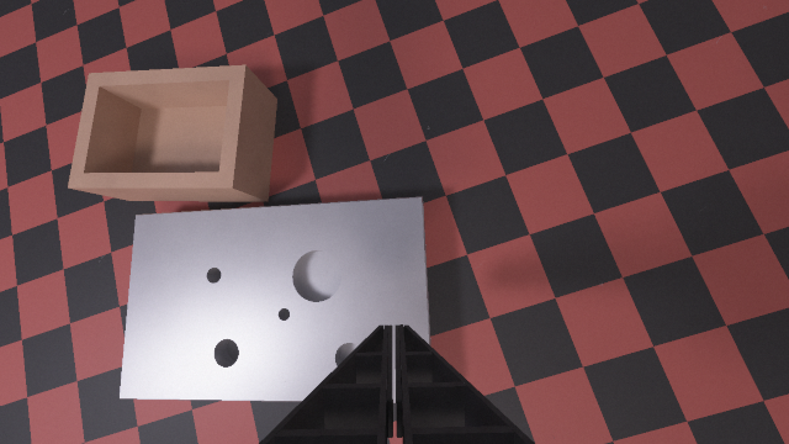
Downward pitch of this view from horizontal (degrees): 80
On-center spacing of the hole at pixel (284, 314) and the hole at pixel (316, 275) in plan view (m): 0.024
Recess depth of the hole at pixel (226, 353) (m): 0.010
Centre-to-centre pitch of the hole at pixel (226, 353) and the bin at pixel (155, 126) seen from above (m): 0.117
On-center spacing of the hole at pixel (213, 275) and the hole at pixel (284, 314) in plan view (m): 0.042
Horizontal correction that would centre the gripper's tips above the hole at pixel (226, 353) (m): 0.086
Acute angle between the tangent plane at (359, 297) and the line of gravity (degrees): 90
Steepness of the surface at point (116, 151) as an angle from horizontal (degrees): 90
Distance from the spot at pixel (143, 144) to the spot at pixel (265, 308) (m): 0.128
